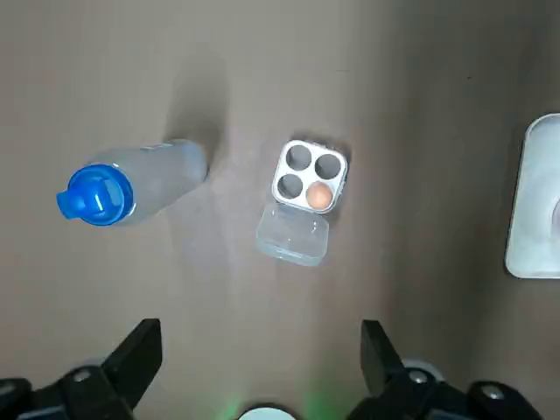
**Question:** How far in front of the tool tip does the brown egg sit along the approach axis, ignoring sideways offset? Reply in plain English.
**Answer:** Ignoring sideways offset, the brown egg is ahead of the fingertips along the gripper's axis by 36.6 cm.

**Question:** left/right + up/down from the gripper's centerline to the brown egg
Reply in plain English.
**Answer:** The in-plane displacement between the gripper axis and the brown egg amounts to 6.3 cm to the right and 3.1 cm up.

